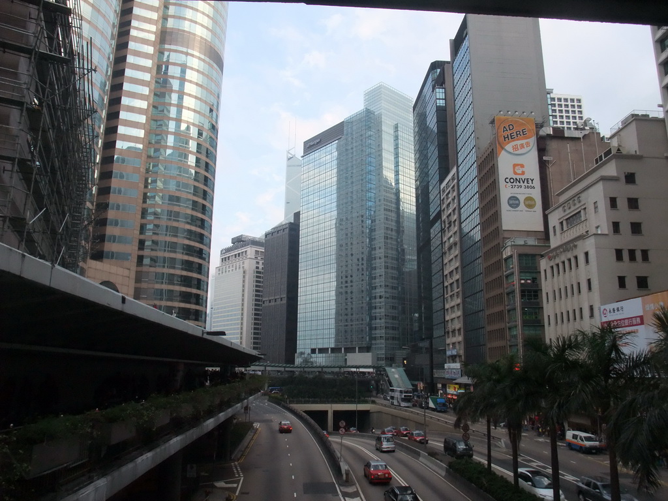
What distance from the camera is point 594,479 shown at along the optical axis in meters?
26.9

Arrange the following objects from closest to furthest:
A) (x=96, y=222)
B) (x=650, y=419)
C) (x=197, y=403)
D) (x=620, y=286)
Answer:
(x=650, y=419), (x=197, y=403), (x=620, y=286), (x=96, y=222)

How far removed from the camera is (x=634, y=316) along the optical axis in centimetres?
4644

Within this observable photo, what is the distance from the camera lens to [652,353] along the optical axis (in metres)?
14.0

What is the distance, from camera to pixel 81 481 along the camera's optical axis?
11750mm

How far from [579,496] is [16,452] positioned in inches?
1070

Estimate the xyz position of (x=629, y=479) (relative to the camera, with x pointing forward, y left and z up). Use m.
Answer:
(31.25, -17.80, -13.76)

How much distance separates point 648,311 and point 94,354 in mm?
43529

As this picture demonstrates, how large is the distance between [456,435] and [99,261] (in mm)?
53835

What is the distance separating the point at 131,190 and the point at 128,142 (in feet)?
25.2

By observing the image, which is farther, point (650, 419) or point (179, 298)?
point (179, 298)

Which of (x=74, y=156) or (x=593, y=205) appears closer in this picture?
(x=74, y=156)

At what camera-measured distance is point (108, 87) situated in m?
77.8

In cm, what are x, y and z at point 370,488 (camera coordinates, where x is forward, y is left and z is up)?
(3331, -236, -1525)

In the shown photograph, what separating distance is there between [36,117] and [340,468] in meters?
28.2

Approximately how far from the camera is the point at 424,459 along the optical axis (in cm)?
4331

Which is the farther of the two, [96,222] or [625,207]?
[96,222]

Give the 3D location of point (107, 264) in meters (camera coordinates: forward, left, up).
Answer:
(70.19, 30.63, -1.90)

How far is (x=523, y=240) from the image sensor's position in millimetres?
79938

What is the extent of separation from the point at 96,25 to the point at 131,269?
3354 cm

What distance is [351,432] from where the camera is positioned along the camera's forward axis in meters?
74.5

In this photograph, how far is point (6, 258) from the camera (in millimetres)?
8219

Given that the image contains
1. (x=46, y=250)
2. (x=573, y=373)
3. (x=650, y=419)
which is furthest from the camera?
(x=46, y=250)
